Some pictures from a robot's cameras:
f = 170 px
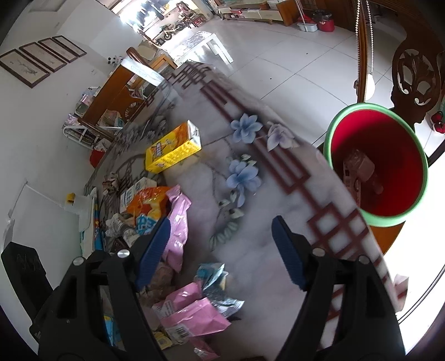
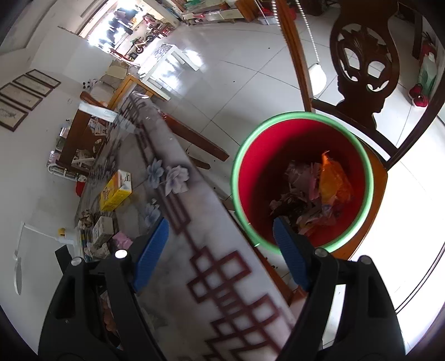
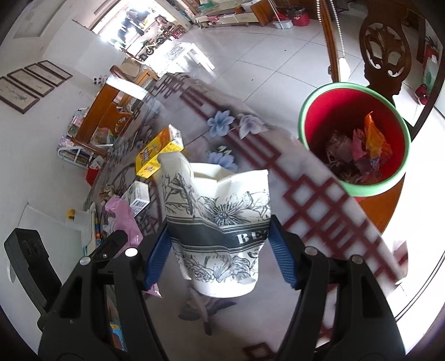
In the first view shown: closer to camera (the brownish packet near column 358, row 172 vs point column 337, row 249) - Point column 337, row 249.
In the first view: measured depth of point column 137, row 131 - 53.3 centimetres.
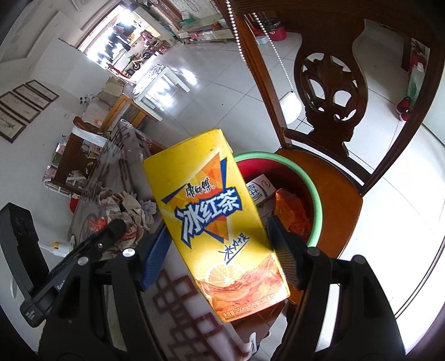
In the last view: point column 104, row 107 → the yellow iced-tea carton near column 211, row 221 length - 331.4 centimetres.
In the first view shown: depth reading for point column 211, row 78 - 40.6 centimetres.
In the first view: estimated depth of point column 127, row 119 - 67.8 centimetres.
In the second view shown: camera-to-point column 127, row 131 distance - 47.7 centimetres.
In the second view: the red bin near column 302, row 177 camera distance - 37.8 centimetres.
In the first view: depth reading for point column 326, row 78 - 100.8 centimetres.
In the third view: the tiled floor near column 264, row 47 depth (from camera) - 144.4 centimetres.
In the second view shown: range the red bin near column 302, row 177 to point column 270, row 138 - 14.0 centimetres.
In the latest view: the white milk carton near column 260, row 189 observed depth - 36.3 centimetres.
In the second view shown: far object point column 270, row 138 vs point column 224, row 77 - Point column 224, row 77.
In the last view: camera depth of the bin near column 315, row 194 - 23.7 centimetres.
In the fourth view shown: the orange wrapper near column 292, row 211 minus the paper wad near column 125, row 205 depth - 12.5 centimetres.
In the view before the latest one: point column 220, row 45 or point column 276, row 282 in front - Point column 276, row 282.
